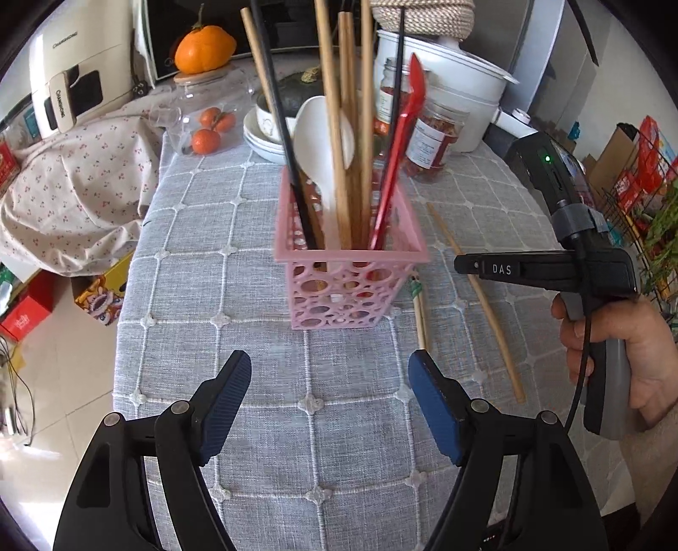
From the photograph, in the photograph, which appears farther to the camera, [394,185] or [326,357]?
[326,357]

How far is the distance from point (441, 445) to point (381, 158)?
1.159ft

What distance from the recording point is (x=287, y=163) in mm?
139

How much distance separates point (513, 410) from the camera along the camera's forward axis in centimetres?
17.3

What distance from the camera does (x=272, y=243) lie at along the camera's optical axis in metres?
0.242

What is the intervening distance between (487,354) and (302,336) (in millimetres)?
167

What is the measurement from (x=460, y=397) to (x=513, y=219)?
0.346 m

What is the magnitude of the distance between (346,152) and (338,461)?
20.3 centimetres

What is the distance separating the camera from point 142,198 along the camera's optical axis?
0.389 m

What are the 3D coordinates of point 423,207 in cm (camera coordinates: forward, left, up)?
(29.0, -11.1, 9.6)

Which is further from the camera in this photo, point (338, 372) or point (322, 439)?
point (338, 372)

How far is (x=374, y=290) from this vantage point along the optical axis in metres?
0.157

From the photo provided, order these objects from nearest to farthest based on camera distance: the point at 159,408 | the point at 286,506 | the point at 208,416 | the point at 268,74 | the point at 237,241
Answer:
the point at 208,416
the point at 268,74
the point at 286,506
the point at 159,408
the point at 237,241

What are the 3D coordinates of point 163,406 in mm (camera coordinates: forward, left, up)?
(156, 131, -94)

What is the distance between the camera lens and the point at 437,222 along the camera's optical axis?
280 millimetres

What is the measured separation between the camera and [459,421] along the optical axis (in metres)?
0.066

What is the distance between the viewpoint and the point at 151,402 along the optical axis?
156 mm

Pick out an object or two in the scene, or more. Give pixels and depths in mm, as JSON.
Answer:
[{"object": "red spoon", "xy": [403, 140], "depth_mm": 137}, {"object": "white pot", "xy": [449, 85], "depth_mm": 250}, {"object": "grey checked tablecloth", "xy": [254, 254], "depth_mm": 233}, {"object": "pink perforated utensil basket", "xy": [352, 280], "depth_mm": 145}, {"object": "white spoon", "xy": [322, 140], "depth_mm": 134}]
